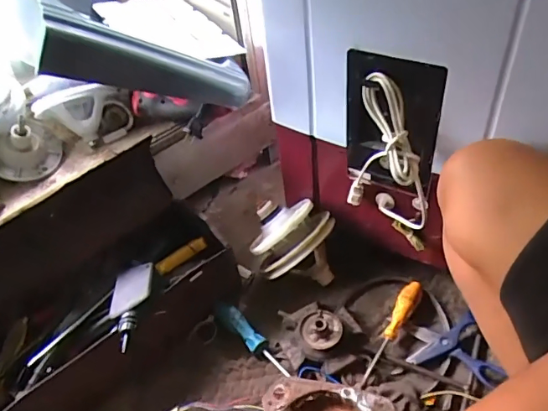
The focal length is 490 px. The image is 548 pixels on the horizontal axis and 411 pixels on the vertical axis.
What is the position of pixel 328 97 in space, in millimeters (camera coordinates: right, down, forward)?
(74, -145, 663)

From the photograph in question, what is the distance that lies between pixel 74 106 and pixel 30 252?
0.887 feet

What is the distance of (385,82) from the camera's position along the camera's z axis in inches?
22.91

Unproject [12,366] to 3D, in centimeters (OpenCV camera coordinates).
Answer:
(-35.2, 21.6, 66.2)

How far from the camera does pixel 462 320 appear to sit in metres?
0.735

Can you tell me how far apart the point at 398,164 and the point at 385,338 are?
292 millimetres

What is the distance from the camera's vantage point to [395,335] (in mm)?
725

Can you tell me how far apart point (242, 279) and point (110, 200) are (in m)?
0.264

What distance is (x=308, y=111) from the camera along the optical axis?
698mm

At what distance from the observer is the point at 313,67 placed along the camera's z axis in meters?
0.638

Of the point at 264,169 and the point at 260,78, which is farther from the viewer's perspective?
the point at 264,169

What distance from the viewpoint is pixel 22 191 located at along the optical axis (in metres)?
0.791

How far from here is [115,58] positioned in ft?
2.037

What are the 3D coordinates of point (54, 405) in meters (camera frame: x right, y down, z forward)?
(-0.295, 0.268, 0.661)

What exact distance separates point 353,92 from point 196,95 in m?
0.230

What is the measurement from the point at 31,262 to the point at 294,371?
0.407 metres

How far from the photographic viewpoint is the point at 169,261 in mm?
748

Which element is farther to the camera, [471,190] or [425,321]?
[425,321]

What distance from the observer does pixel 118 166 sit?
31.55 inches

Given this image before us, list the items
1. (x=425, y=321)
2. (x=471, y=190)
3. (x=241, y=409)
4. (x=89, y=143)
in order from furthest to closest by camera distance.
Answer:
(x=89, y=143)
(x=425, y=321)
(x=241, y=409)
(x=471, y=190)

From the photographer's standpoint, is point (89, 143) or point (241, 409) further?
point (89, 143)

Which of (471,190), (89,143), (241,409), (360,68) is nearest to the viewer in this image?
(471,190)

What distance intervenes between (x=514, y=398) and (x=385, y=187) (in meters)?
0.363
